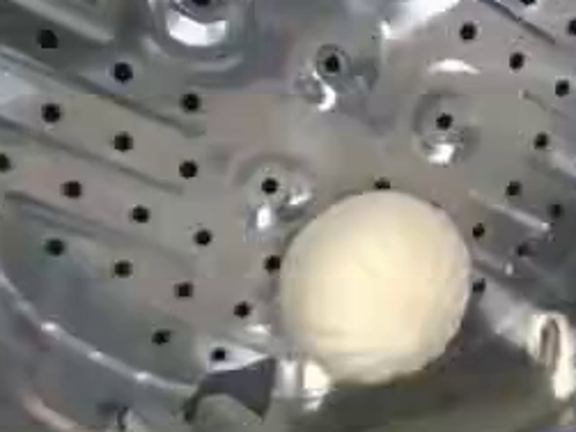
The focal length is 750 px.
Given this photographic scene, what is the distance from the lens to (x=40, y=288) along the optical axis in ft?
0.939

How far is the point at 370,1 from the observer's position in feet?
0.863

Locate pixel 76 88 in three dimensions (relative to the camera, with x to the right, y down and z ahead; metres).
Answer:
(-0.069, -0.043, 0.261)

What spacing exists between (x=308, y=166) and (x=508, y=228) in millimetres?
91

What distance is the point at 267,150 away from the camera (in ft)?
0.914

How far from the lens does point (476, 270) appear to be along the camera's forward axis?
31.0 cm

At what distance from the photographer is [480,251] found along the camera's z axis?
1.010 ft

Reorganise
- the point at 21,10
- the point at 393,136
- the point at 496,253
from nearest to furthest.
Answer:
the point at 21,10 < the point at 393,136 < the point at 496,253

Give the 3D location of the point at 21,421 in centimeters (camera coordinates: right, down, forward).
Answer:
(-7.7, 6.0, 23.5)

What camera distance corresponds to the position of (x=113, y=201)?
278 millimetres

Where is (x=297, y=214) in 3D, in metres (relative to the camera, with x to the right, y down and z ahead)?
(0.005, -0.001, 0.290)

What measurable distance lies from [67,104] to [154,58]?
0.107 feet

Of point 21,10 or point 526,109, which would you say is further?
point 526,109

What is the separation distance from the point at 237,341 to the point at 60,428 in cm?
8.2

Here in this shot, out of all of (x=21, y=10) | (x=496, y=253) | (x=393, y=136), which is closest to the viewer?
(x=21, y=10)

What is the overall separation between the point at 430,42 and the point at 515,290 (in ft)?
0.372

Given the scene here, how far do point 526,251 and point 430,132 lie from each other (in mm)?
73

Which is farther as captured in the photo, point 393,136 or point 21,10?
point 393,136

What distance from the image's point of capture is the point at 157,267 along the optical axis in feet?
0.955

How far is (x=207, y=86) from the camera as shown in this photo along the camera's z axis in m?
0.266

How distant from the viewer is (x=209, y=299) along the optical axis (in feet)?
0.984

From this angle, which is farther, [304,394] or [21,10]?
[304,394]

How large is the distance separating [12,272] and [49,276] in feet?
0.040
